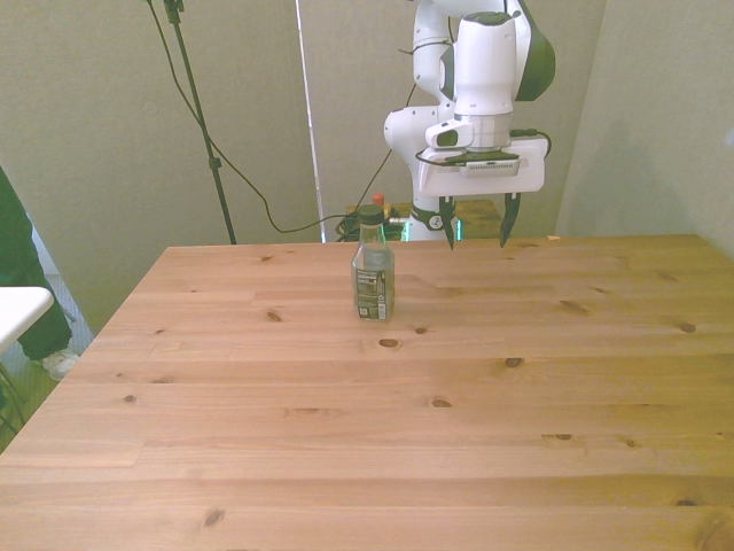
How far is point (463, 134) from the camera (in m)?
0.656
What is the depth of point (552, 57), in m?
0.692
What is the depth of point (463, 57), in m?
0.623
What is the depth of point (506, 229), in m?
0.743
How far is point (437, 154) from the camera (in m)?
0.678
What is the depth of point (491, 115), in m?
0.636
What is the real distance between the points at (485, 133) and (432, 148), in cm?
7.7
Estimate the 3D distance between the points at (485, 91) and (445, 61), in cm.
9.6
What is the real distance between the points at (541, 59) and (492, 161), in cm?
16.8
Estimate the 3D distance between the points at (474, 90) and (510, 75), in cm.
5.2
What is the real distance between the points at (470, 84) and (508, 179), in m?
0.157
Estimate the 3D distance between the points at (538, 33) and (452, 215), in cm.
30.8
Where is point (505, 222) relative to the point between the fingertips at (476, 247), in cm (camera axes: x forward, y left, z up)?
-3.2, -3.9, 3.9
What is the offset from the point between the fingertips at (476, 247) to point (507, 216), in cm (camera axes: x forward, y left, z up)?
-3.6, -4.2, 4.8
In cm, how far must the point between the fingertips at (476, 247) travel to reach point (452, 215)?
7.7
